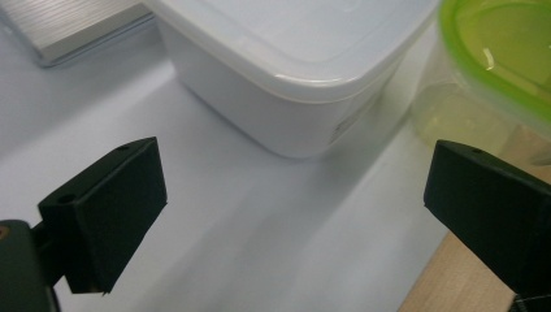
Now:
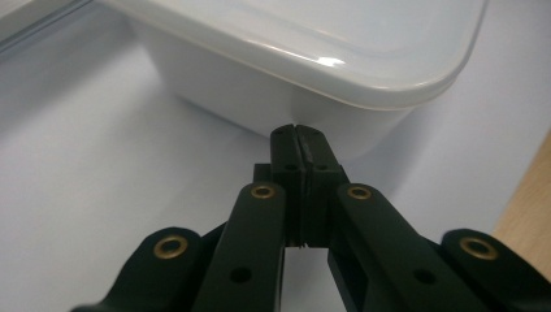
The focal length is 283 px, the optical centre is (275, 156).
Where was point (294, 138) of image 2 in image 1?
moved
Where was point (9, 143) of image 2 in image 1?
[82, 118]
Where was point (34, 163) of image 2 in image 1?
[99, 132]
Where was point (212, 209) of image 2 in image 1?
[237, 174]
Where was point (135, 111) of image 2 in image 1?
[179, 99]
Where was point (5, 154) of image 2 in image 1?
[78, 125]
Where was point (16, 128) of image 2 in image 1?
[87, 107]
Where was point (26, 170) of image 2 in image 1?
[93, 138]
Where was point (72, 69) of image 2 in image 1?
[131, 67]
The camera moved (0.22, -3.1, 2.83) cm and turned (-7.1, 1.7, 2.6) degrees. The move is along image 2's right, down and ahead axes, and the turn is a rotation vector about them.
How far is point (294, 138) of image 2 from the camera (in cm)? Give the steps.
In image 1: it moved, so can't triangulate
Depth by eye ≈ 10.2 cm
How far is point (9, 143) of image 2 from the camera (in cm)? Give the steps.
In image 1: (82, 118)
Lens distortion: small
Without the rotation = (82, 118) rotated by (7.1, -1.7, -2.6) degrees = (62, 90)
Disparity in x = 62 - 9 = 53 px
Pixels from centre = 62 - 275 = -213 px
Depth = (focal length * move right - pixels from centre * move ahead) / disparity = (283 * 0.22 - (-213) * 2.83) / 53 = (62.26 - (-602.79)) / 53 = 665.05 / 53 = 12.5 cm
